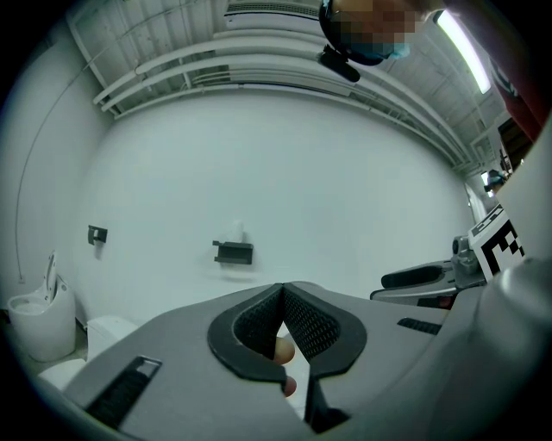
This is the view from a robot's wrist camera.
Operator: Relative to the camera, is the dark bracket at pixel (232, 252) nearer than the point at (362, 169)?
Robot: yep
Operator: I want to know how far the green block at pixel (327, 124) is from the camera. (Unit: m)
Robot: I can't answer that: there isn't a green block in the photo.
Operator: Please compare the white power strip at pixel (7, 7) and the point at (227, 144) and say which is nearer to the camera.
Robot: I don't see a white power strip.
